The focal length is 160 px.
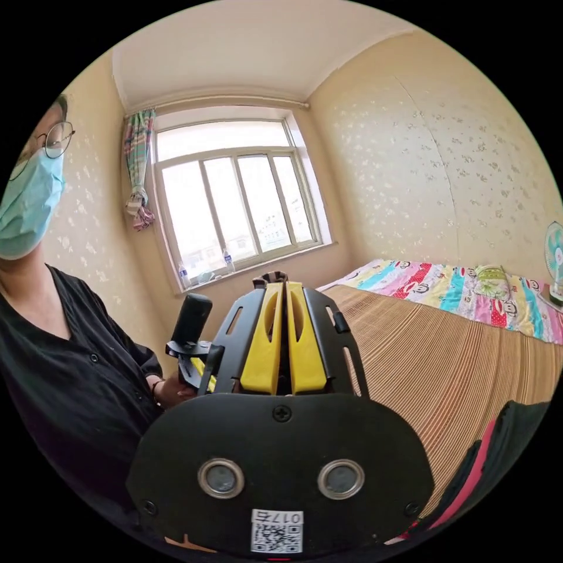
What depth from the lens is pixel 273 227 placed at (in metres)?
2.221

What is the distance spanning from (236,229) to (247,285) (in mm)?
753

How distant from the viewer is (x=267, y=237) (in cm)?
220.7

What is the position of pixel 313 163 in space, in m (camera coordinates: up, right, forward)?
(1.839, 0.466, 2.016)

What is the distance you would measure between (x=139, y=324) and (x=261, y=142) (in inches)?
112.38

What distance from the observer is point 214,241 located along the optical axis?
193.5 centimetres

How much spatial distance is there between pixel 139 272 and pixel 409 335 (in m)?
2.480

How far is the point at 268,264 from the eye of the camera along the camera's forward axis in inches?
81.12

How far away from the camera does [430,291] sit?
39.34 inches

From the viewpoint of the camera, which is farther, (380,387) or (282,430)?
(380,387)

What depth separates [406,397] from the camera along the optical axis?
43.5 cm

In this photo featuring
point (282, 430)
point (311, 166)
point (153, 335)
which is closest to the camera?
point (282, 430)

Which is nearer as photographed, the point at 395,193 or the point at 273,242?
the point at 395,193

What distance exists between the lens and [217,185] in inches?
71.22

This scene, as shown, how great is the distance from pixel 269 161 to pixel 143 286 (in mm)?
2382

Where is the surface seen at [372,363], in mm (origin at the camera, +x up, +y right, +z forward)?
(-355, 423, 661)

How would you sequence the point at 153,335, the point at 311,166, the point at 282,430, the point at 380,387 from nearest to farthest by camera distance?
1. the point at 282,430
2. the point at 380,387
3. the point at 153,335
4. the point at 311,166

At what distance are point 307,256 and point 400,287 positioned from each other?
1.281m

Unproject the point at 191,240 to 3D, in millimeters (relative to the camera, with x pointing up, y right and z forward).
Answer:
(585, -1119, 1811)

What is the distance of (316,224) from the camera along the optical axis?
241.4 centimetres

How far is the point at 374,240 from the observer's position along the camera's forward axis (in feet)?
6.712

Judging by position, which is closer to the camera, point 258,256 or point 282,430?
point 282,430

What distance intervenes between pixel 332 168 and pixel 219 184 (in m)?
1.694
